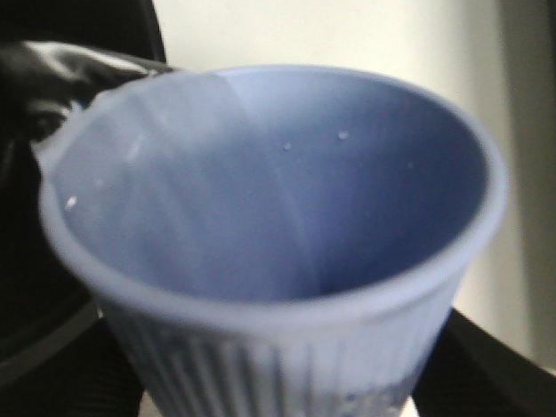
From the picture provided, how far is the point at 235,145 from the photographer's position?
115mm

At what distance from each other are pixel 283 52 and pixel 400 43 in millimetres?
93

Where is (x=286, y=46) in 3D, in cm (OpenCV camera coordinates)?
(0.7, -13.2, 35.4)

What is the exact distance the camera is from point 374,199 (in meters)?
0.113

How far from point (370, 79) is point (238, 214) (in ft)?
0.169

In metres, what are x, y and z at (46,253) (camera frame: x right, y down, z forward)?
(-0.080, 0.016, 0.152)

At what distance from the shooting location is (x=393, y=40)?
0.328 metres

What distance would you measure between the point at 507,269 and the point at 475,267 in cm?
2.2

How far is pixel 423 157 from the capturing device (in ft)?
0.313

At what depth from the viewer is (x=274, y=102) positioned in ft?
0.369

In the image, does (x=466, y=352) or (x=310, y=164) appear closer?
(x=466, y=352)

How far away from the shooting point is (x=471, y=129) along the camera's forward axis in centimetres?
8.1

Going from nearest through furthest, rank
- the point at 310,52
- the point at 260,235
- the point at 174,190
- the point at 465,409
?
1. the point at 465,409
2. the point at 174,190
3. the point at 260,235
4. the point at 310,52

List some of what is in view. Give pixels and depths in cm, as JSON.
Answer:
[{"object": "ribbed cup", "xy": [268, 236], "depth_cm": 13.2}]

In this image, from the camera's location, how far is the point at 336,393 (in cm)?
6.6

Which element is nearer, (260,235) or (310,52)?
(260,235)

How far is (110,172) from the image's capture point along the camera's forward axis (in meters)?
0.094

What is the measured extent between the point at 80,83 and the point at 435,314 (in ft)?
0.461
